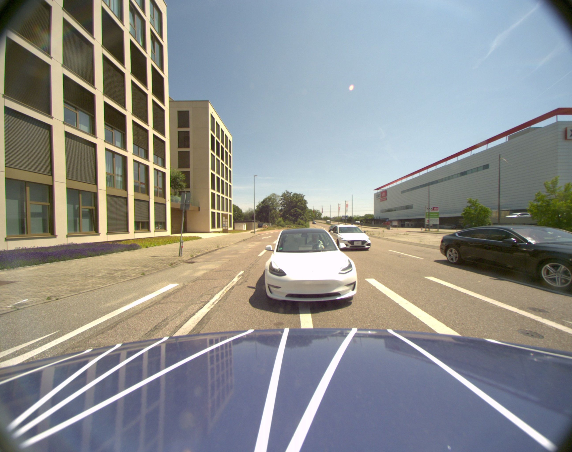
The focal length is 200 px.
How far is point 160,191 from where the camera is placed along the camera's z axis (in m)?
23.0

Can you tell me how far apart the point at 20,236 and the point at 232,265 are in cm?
1209

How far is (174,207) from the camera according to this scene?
2716 centimetres

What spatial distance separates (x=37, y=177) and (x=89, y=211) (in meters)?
3.71

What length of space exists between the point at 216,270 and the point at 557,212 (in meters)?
40.2

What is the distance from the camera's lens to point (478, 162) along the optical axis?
72016mm

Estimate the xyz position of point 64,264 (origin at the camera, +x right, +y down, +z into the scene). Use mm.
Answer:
(-9695, 1575, 8754)

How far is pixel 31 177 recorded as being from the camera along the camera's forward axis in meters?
10.9

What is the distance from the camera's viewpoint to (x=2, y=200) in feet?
32.0

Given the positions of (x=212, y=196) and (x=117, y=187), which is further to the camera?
(x=212, y=196)

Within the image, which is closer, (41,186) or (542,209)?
(41,186)

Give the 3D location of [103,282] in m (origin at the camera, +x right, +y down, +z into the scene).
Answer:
(-6.00, 1.78, 6.57)

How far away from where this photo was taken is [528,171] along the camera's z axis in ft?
186

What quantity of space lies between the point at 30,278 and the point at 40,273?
785 millimetres

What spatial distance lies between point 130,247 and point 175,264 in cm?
550

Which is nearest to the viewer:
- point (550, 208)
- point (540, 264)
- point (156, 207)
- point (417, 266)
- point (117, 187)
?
point (540, 264)

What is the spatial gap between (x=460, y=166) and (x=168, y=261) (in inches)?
4166

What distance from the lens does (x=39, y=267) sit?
7927mm

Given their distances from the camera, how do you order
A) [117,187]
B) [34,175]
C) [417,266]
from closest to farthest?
1. [417,266]
2. [34,175]
3. [117,187]

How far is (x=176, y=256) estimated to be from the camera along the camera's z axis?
11.6 metres

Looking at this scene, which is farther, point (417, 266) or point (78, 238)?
point (78, 238)

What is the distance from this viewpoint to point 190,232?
3536 cm

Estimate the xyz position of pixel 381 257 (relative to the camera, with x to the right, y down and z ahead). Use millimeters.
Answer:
(4481, 1402, 9498)
